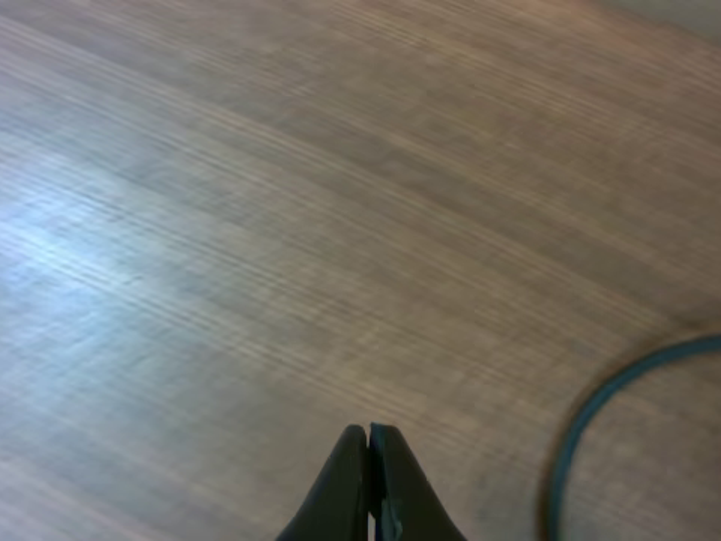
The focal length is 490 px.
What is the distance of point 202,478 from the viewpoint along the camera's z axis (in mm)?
149

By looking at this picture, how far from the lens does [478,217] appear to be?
0.550ft

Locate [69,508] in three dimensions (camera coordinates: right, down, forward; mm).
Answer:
(-87, 72, 148)

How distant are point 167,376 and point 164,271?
0.115 feet

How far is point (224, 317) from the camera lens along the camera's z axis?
16.1 centimetres

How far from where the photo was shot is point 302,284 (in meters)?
0.163

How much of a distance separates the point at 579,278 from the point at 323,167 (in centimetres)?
9.6

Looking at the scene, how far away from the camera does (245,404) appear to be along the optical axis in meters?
0.154

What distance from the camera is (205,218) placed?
17.0 centimetres

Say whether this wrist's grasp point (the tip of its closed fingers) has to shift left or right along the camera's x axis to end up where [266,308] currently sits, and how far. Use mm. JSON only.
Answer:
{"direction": "left", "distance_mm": 33}

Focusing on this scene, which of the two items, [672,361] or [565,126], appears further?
[565,126]

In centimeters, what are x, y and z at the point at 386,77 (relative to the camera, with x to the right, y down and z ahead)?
(1.0, -7.2, 18.2)

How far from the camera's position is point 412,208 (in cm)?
16.9

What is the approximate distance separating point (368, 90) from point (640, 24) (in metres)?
0.110

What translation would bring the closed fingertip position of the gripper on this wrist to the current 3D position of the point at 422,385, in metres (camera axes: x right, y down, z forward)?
(0.017, 0.002, 0.059)

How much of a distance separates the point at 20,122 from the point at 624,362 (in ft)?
0.749

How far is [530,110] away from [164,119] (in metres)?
0.135

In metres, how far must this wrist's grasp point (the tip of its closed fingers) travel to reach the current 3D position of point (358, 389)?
0.060

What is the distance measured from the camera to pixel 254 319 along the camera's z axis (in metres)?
0.161

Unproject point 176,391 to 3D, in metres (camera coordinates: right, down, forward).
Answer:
(-0.058, 0.038, 0.155)

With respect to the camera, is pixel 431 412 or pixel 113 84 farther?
pixel 113 84

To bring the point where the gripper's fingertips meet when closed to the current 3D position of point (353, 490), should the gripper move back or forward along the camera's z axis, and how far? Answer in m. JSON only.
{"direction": "back", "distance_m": 0.028}

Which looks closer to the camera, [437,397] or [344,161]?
[437,397]

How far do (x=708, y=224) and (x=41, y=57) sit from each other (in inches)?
9.96

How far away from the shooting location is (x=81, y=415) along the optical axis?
15.4cm
